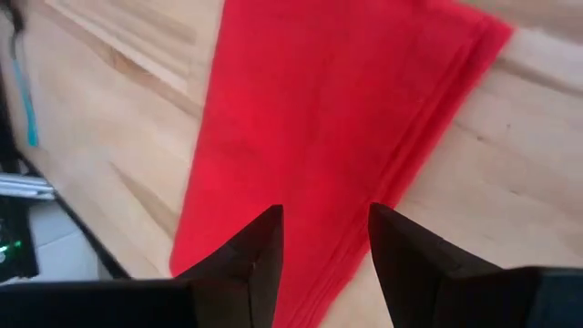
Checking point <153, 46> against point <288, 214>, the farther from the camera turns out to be point <153, 46>.
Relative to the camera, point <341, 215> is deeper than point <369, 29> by 0.028 m.
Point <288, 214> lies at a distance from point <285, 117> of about 0.050 m.
